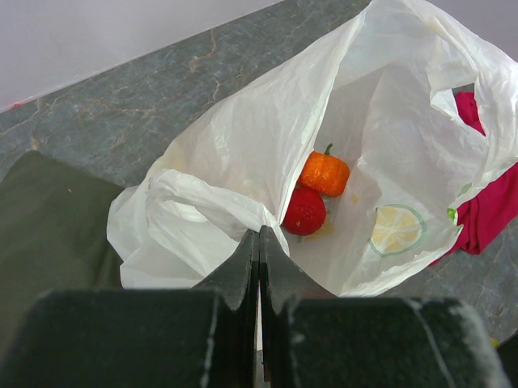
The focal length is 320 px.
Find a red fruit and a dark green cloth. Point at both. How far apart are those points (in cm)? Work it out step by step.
Red fruit: at (304, 217), depth ~ 41.6 cm
Dark green cloth: at (54, 246), depth ~ 35.4 cm
Gap in the image plane ~ 29.1 cm
Depth gap = 41.6 - 35.4 = 6.2 cm
Distance = sqrt(gap in the image plane**2 + depth gap**2) = sqrt(29.1**2 + 6.2**2) = 29.8 cm
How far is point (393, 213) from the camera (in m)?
0.321
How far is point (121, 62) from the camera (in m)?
0.505
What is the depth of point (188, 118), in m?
0.492
